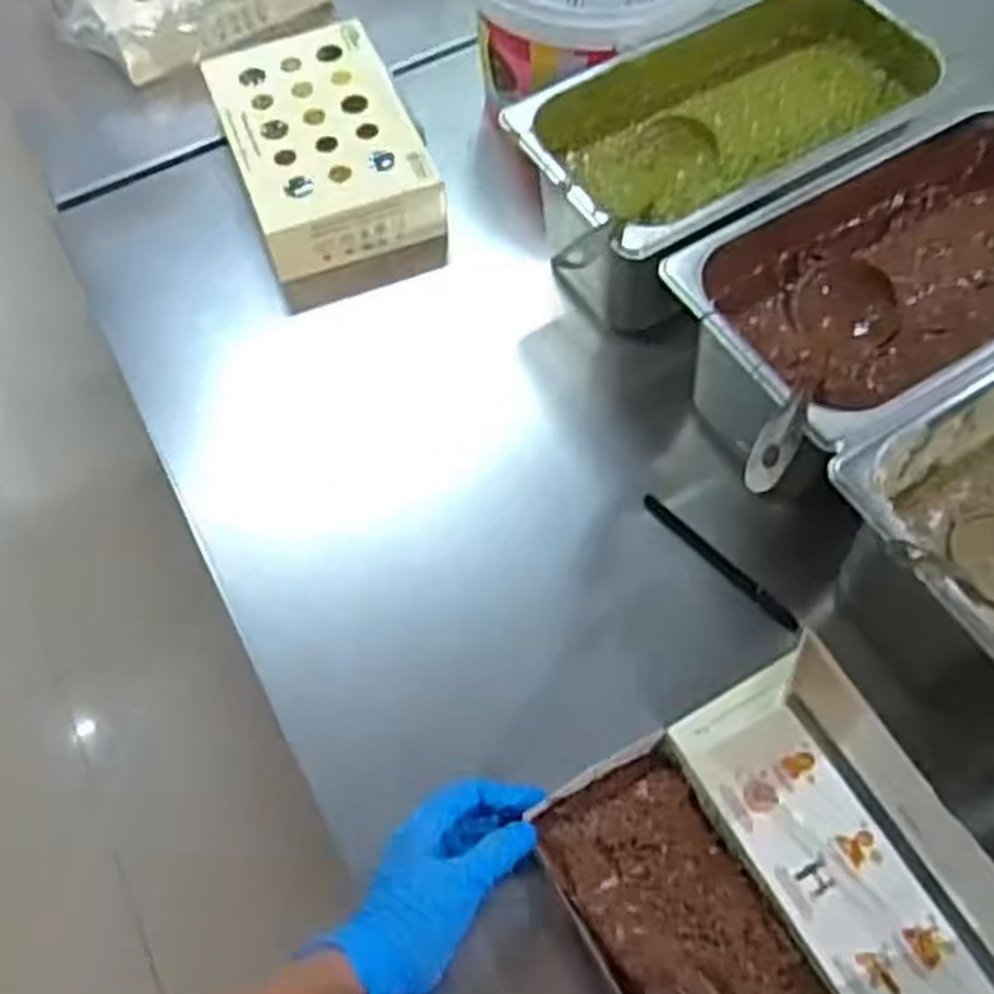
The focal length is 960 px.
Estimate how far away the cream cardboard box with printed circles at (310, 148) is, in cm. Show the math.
Edges: (289, 37), (380, 287)
True size ≈ 24.1 cm
Size in pixels = √((380 − 289)² + (287 − 37)²) = 266 px
Distance from the camera = focal length × true size ÷ size in pixels = 960 × 24.1 ÷ 266 = 87.0 cm
